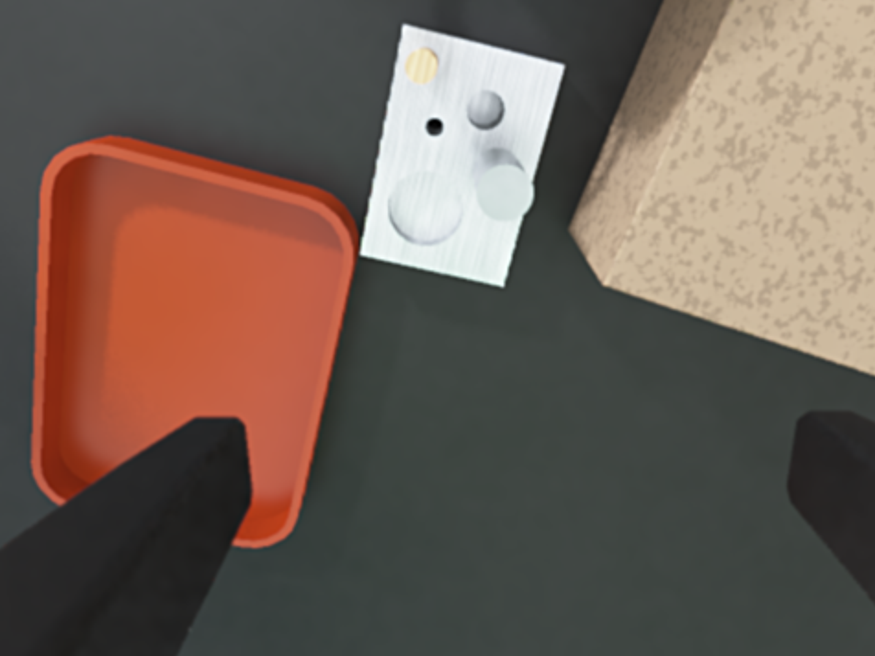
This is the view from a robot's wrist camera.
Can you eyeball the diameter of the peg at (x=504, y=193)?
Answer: around 23 millimeters
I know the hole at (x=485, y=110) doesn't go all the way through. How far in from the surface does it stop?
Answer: around 24 millimeters
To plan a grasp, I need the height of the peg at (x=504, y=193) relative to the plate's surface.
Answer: around 46 millimeters
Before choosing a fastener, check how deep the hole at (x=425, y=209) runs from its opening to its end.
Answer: around 11 millimeters
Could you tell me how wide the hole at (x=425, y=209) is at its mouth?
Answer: around 36 millimeters
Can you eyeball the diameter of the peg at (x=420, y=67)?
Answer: around 12 millimeters
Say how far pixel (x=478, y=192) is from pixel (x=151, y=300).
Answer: around 201 millimeters
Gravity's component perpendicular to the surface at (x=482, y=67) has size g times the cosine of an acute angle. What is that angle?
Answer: around 0 deg
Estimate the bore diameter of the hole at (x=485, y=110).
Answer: around 18 millimeters
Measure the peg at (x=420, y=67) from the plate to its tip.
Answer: around 55 millimeters
